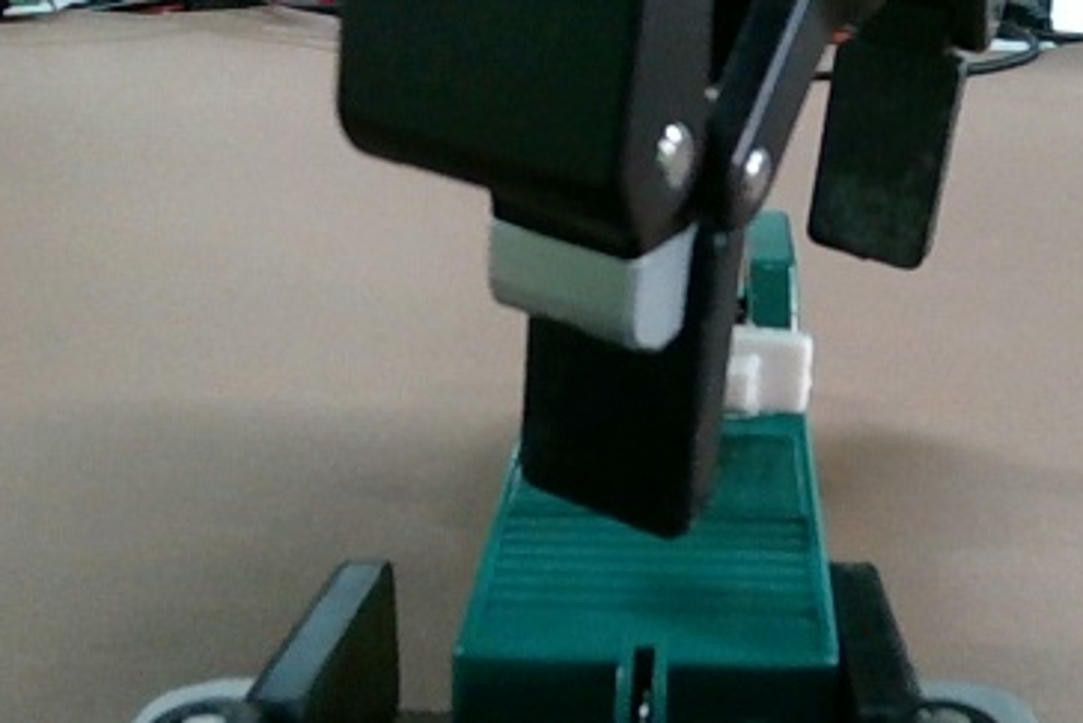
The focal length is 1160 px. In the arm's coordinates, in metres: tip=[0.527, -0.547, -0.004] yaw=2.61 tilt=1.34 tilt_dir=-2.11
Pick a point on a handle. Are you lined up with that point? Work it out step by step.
Handle: pixel (772, 370)
Going straight down, the gripper lands at: (626, 672)
Offset right in the image ≈ 0.019 m
Offset up in the image ≈ 0.005 m
Image right, in the arm's axes = (cos(yaw), sin(yaw)) = (cos(2.61), sin(2.61)) = (-0.862, 0.507)
Image up, in the arm's axes = (-sin(yaw), cos(yaw)) = (-0.507, -0.862)
Move = offset right * image right + offset up * image up = 0.019 * (-0.862, 0.507) + 0.005 * (-0.507, -0.862) = (-0.019, 0.005) m
Target = tip + move = (0.527, -0.547) + (-0.019, 0.005) = (0.508, -0.542) m
Distance to move = sqrt((-0.019)^2 + 0.005^2) = 0.01965 m
Lined up (within 0.02 m)? 0.01965 < 0.02, so yes
